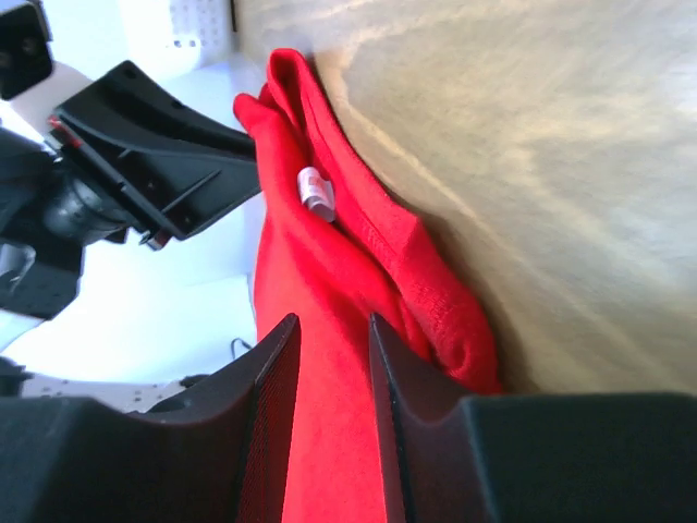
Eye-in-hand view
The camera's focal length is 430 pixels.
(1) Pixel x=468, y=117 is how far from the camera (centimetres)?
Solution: About 9.4 centimetres.
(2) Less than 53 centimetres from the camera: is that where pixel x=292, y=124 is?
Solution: Yes.
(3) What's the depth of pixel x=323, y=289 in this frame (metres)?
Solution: About 0.167 metres.
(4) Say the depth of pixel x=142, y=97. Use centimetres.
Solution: About 26.1 centimetres.
